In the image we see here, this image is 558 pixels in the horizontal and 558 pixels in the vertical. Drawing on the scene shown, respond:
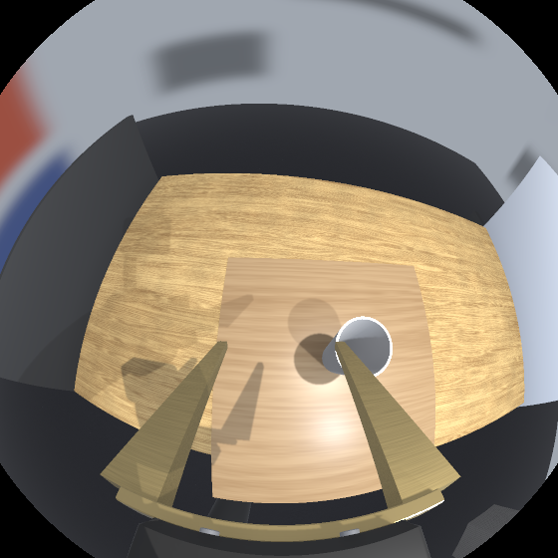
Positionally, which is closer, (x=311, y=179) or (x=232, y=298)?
(x=232, y=298)

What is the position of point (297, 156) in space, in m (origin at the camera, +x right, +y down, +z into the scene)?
(0.207, -1.368, 2.052)

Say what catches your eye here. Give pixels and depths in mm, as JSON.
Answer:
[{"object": "cup", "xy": [363, 343], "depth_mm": 252}]

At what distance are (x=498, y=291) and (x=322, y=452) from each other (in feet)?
2.01

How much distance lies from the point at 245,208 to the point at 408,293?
0.37 meters

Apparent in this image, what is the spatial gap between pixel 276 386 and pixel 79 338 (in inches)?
16.68

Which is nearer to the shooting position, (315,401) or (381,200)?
(315,401)

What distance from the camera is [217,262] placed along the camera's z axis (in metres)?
0.36

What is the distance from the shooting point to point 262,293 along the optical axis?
33.7 cm

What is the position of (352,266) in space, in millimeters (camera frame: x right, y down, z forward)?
(134, -23, 365)

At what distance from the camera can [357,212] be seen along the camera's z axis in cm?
43.3

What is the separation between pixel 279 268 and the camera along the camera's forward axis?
1.177 ft

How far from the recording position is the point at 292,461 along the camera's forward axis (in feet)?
0.71

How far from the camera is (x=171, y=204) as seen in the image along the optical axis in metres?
0.43

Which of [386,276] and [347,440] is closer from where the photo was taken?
[347,440]

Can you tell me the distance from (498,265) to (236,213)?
792 millimetres

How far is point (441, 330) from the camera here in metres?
0.31

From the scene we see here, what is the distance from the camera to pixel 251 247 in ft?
1.24
